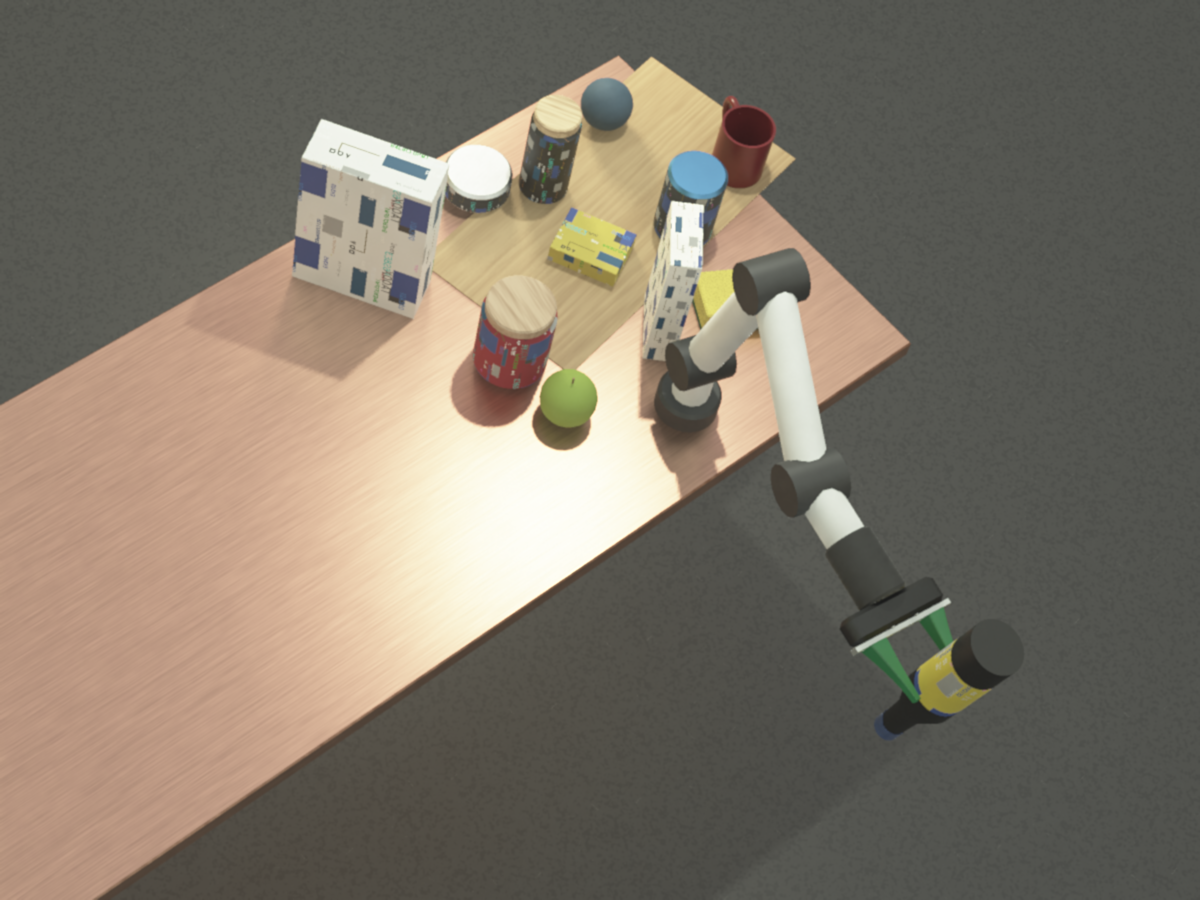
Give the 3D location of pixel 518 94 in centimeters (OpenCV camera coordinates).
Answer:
(-13.1, -57.1, 401.5)

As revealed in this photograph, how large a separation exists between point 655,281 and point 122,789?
859 mm

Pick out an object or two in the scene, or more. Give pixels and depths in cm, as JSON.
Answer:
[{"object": "ball", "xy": [606, 104], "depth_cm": 310.9}]

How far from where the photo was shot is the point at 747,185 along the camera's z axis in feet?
10.314

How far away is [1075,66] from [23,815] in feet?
7.903

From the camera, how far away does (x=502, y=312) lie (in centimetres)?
284.4

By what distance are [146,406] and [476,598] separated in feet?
1.444

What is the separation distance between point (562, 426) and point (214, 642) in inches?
19.06

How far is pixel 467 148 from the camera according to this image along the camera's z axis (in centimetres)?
306.8

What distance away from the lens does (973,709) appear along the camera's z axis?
353.7cm

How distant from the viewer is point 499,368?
289.3 centimetres

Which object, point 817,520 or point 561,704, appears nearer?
point 817,520

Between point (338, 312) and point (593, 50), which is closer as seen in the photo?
point (338, 312)

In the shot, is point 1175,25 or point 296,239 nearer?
point 296,239

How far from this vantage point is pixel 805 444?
8.491ft

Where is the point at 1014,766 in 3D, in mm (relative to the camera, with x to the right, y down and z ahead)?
(580, 443, 3498)

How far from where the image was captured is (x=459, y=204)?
3.050 meters

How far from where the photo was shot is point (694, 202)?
2996mm
